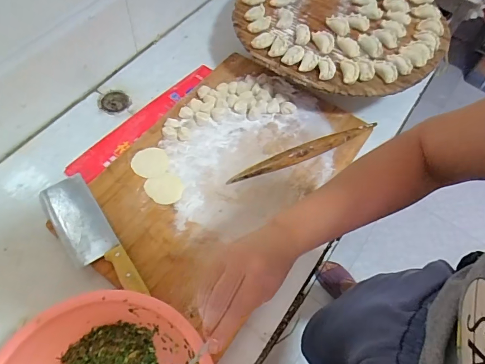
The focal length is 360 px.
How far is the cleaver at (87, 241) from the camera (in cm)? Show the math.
Opposite edges: (76, 174), (148, 295)
Actual span ≈ 23.8 cm
Span in pixels = √((148 − 76)² + (295 − 174)²) = 141 px
Distance from the camera = focal length × actual span ÷ span in pixels = 360 × 23.8 ÷ 141 = 60.8 cm
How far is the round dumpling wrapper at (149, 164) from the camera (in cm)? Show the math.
Opposite edges: (130, 162), (168, 162)
Actual span ≈ 7.5 cm
Span in pixels = 168 − 130 = 38 px
Distance from the camera = focal length × actual span ÷ span in pixels = 360 × 7.5 ÷ 38 = 71.1 cm
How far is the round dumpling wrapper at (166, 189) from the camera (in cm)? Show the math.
Opposite edges: (143, 186), (183, 186)
Actual span ≈ 7.5 cm
Span in pixels = 183 − 143 = 40 px
Distance from the camera = focal length × actual span ÷ span in pixels = 360 × 7.5 ÷ 40 = 67.5 cm
